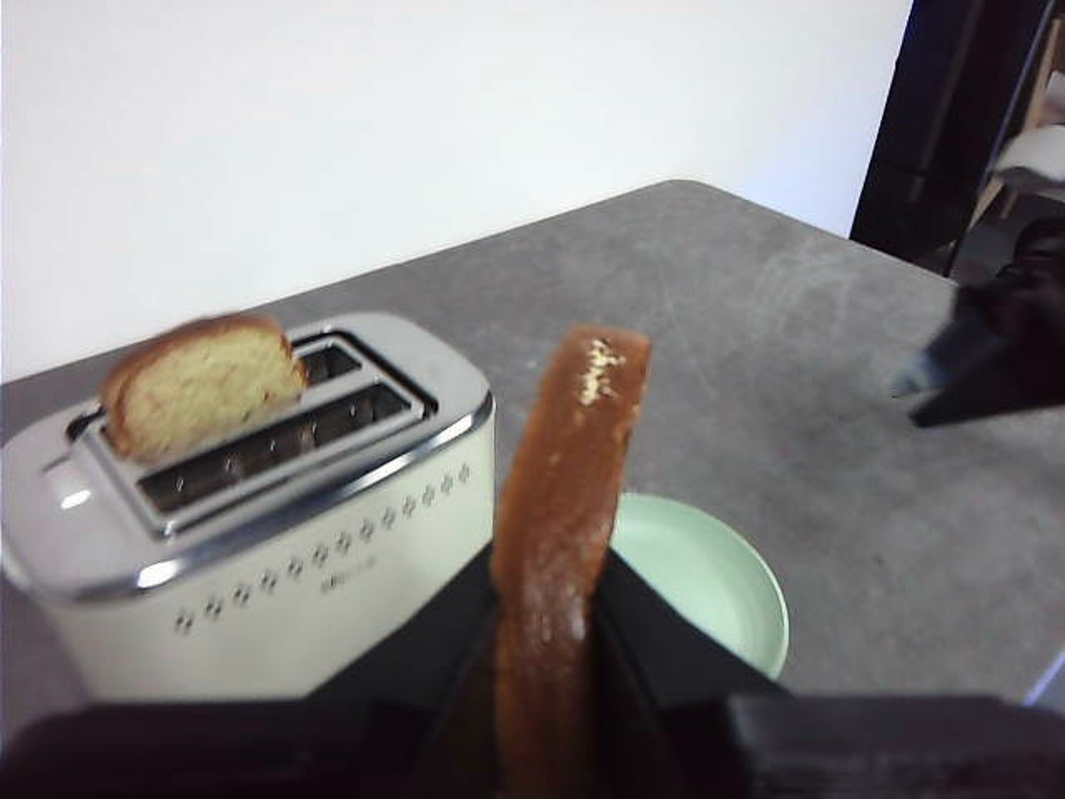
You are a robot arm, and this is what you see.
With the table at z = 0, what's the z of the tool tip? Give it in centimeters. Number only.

34.1

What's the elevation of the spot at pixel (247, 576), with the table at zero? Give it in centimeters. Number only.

15.8

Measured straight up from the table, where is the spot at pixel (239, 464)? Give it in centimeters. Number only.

17.8

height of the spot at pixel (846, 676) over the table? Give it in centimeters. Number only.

0.0

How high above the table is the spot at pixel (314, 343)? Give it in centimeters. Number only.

18.4

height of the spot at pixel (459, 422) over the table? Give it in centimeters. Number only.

18.5

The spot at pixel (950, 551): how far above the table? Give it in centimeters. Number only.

0.0

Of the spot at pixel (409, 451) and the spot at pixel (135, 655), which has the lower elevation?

spot at pixel (135, 655)

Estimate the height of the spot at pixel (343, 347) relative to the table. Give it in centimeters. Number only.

18.6

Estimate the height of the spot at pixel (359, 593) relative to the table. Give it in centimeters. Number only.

10.7

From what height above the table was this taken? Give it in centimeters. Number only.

44.2

